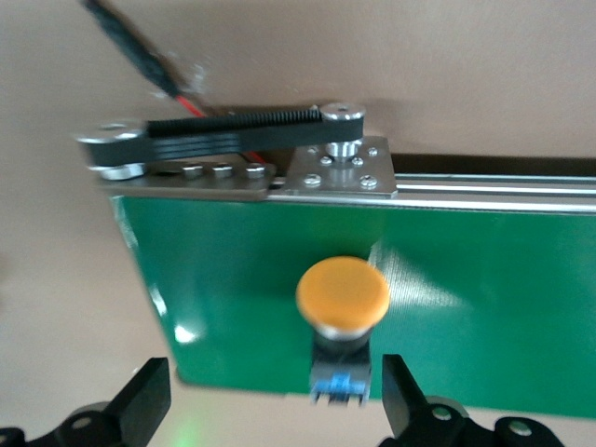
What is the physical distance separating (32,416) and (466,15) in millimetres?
624

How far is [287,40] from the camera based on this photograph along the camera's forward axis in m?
0.181

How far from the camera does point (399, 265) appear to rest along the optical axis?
6.62 inches

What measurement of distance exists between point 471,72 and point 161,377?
201mm

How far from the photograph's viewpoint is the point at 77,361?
0.379 meters

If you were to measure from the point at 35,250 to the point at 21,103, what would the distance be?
12.5cm

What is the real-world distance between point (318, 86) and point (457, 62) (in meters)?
0.070

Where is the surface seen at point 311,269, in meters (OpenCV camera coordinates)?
(0.005, 0.019, 0.167)

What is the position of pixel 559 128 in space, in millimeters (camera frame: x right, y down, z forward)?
(139, -53, 192)

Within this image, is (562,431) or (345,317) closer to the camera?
(345,317)

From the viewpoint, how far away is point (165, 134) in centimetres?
15.7

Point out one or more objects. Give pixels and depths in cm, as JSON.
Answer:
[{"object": "yellow-orange cap", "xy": [342, 295], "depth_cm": 15.9}]

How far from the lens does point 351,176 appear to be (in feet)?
0.539

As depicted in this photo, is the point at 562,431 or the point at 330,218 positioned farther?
the point at 562,431

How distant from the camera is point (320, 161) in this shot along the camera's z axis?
0.174 metres

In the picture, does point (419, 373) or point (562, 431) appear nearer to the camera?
point (419, 373)

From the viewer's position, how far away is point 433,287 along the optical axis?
17.3cm

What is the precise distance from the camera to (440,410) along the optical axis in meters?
0.104
